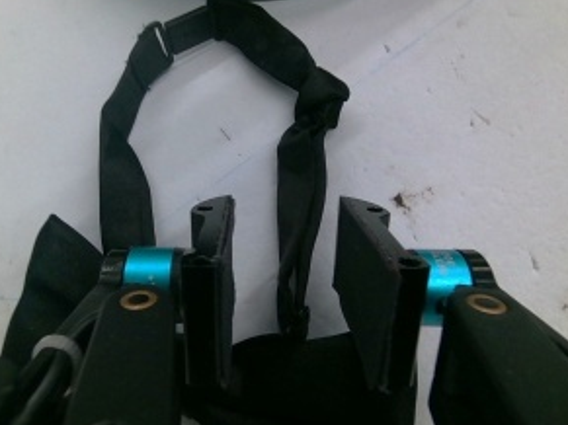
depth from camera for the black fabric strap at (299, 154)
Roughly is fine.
Roughly 12 cm.
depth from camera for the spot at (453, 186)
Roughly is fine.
Roughly 13 cm.
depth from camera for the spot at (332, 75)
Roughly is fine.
Roughly 13 cm.
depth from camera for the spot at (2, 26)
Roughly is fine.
Roughly 15 cm.
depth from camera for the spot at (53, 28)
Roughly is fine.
Roughly 15 cm.
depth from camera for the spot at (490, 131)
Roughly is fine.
Roughly 14 cm.
